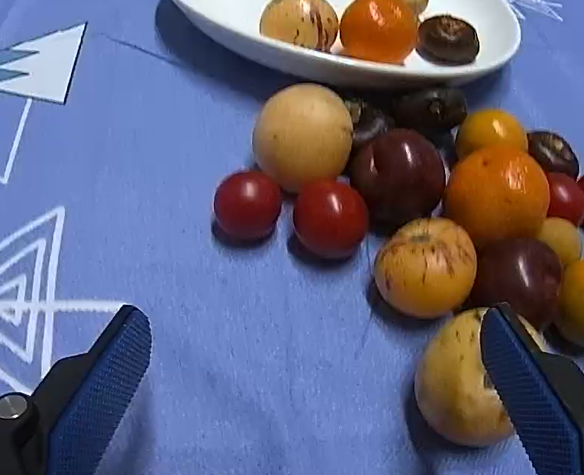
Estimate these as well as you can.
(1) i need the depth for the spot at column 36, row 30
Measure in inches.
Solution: 10.7 inches
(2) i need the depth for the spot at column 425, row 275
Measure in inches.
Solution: 6.2 inches
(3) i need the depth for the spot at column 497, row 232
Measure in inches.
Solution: 6.9 inches
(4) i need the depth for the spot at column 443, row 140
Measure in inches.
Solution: 9.5 inches
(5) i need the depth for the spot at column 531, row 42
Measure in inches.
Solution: 13.3 inches
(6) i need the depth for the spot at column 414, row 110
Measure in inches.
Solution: 8.6 inches
